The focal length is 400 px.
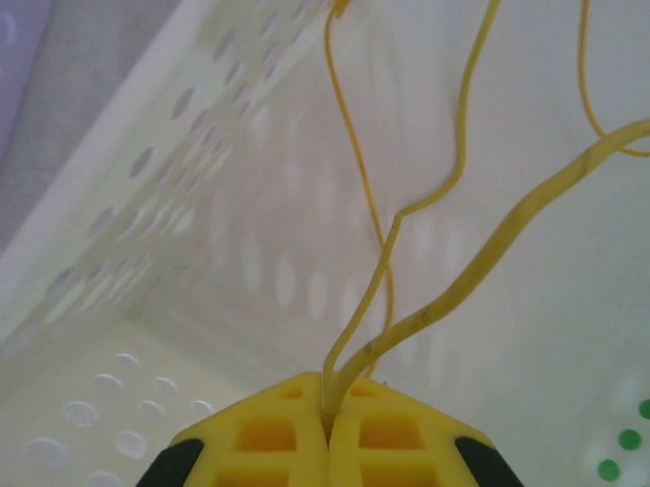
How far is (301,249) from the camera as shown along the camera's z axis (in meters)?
0.154

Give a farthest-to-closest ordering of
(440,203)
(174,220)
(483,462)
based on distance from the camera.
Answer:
(440,203) → (174,220) → (483,462)

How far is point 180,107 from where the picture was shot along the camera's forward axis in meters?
0.085

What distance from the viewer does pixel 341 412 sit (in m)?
0.072

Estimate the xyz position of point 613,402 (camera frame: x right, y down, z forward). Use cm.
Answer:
(12.6, 6.8, 17.0)

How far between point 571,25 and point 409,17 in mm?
68

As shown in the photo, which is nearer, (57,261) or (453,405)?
(57,261)

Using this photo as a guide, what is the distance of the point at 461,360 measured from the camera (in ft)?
0.549

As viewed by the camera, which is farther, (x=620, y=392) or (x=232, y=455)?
(x=620, y=392)

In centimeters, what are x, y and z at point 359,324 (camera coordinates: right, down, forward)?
(1.6, 3.2, 16.0)

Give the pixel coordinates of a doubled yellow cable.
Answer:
[508, 245]

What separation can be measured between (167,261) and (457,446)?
0.390 ft

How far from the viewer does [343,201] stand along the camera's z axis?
15.5 centimetres

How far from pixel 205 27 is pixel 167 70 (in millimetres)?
11

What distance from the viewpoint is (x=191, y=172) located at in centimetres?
12.4

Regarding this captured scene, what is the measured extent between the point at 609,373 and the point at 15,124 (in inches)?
10.01

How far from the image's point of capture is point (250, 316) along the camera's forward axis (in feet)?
0.506

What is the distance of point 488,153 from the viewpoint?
161mm
